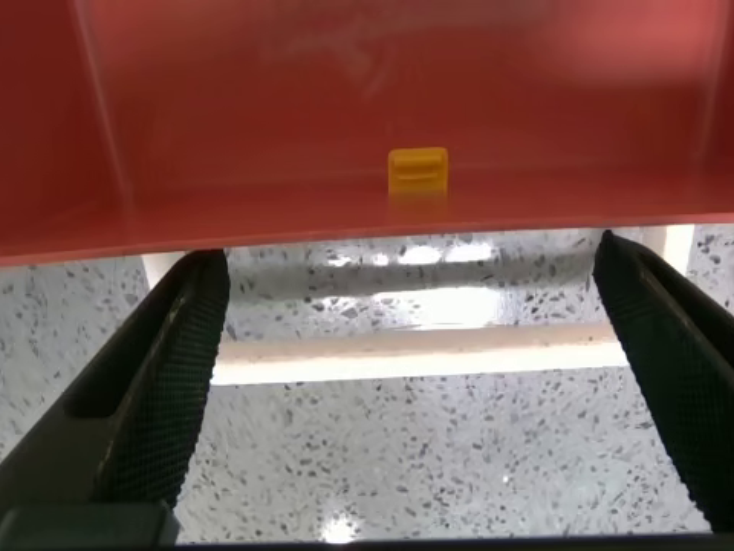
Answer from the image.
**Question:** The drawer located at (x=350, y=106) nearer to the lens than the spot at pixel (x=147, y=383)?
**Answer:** no

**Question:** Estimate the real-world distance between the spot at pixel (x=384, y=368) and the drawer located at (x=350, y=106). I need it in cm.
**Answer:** around 9.2 centimetres

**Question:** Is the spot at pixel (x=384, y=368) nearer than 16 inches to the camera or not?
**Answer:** yes

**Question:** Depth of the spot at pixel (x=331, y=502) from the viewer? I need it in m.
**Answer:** around 0.215 metres

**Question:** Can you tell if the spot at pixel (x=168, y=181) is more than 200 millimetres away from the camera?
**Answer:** no

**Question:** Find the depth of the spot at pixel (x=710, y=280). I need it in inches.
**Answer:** around 7.0 inches

